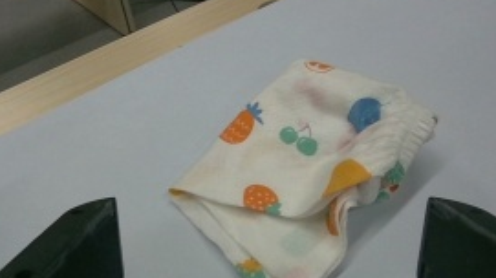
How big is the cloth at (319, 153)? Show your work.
True span ≈ 16.2 cm
Edges: (227, 256), (383, 84)
Span in pixels = √((383 − 227)² + (256 − 84)²) = 232 px
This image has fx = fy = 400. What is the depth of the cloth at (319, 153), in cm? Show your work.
Depth = focal length × true span ÷ span in pixels = 400 × 16.2 ÷ 232 = 27.9 cm
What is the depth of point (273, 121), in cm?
30.5
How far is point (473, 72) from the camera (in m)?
0.365
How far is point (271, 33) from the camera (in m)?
0.427
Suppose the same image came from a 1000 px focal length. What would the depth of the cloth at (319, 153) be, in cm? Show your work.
Depth = focal length × true span ÷ span in pixels = 1000 × 16.2 ÷ 232 = 69.8 cm
